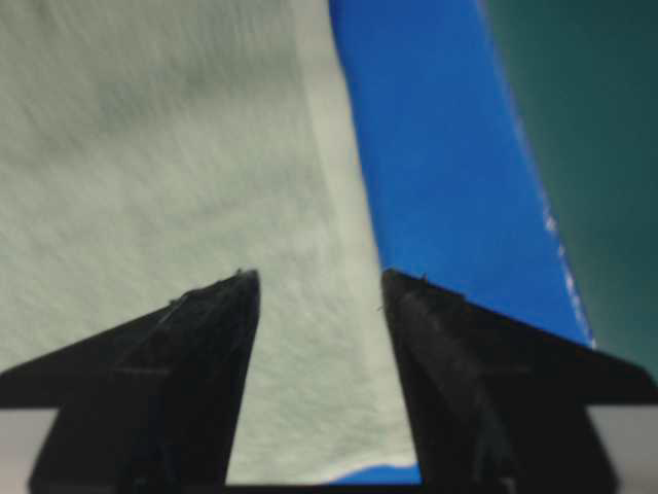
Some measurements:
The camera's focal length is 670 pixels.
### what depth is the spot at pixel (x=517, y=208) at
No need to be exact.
About 11 inches.

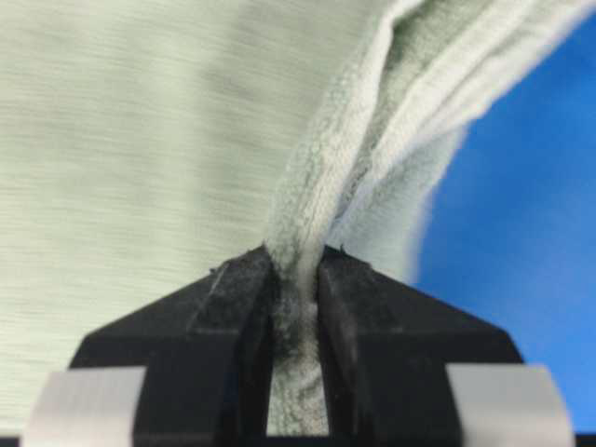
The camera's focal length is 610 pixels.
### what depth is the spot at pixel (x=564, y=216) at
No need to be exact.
About 8 inches.

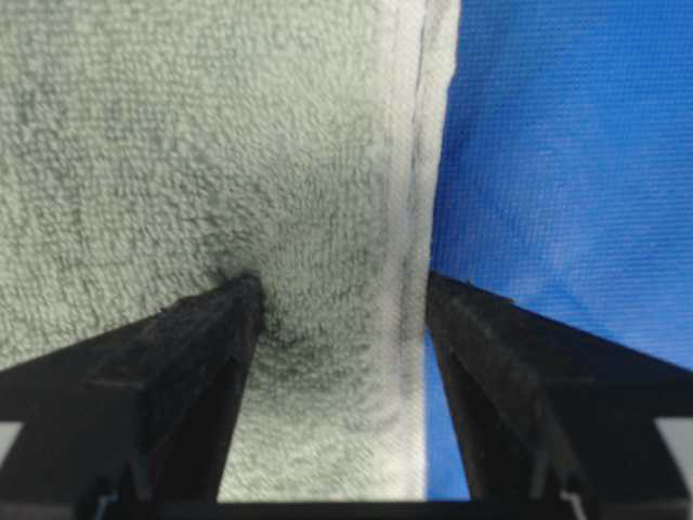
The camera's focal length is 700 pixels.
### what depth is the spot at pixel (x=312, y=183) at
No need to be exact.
About 6 inches.

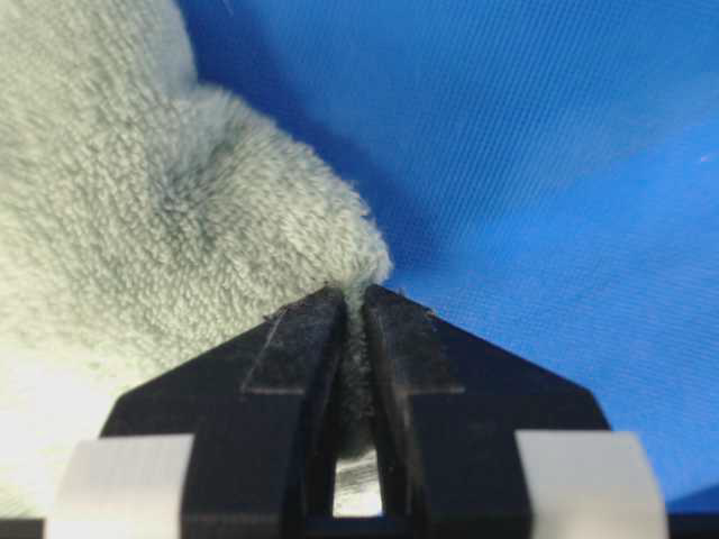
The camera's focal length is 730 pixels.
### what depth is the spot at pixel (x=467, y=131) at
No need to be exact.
About 6 inches.

